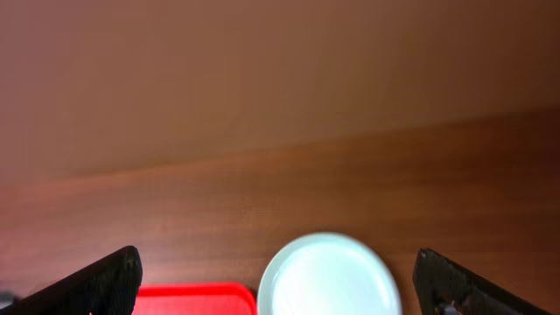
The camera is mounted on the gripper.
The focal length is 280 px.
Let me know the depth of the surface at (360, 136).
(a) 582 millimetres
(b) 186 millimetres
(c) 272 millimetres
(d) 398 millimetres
(a) 582 millimetres
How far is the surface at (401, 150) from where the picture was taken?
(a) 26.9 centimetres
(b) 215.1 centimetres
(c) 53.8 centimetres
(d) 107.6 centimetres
(c) 53.8 centimetres
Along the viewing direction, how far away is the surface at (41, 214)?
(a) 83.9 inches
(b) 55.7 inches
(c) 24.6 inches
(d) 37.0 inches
(c) 24.6 inches
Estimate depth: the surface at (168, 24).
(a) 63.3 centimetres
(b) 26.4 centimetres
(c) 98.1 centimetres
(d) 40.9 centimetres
(d) 40.9 centimetres
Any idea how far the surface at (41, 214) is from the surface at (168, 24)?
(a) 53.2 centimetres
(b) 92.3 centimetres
(a) 53.2 centimetres
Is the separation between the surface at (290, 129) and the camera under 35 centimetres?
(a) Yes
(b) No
(b) No
